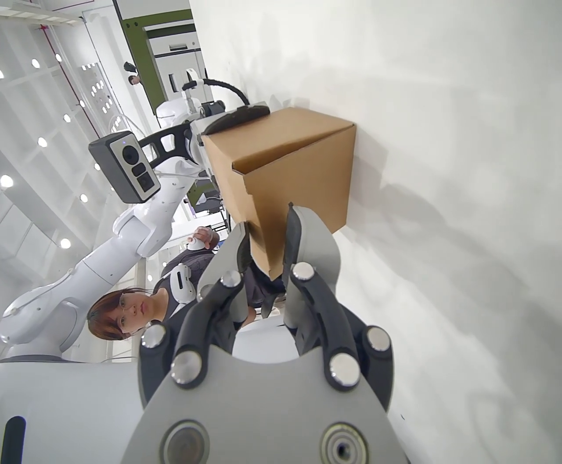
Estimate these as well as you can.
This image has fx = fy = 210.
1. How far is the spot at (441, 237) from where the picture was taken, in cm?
I'd estimate 9.3 cm.
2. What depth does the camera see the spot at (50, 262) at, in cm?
Roughly 380.2 cm.
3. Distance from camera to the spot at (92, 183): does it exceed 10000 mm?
no
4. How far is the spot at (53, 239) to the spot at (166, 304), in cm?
522.1 cm or so.
